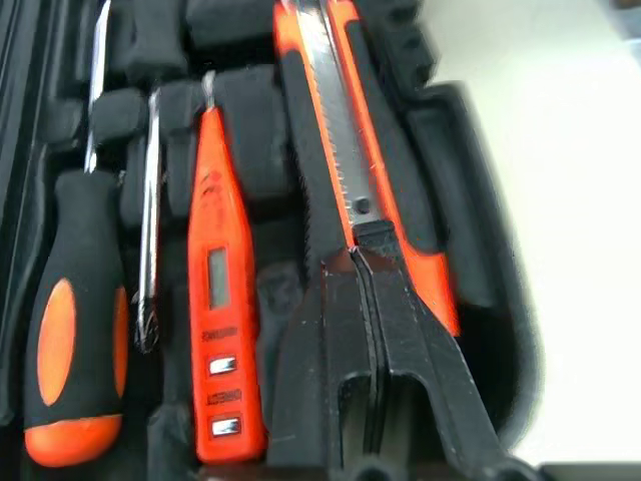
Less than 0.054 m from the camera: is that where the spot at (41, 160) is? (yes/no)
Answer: No.
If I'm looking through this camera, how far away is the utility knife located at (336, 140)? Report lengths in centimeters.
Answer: 11.9 cm.
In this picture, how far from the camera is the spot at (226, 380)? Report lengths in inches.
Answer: 3.7 in.
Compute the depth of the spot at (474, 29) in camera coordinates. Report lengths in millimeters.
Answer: 163 mm.
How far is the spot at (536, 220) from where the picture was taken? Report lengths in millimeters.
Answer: 127 mm.
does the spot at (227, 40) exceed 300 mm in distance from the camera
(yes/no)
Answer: No.
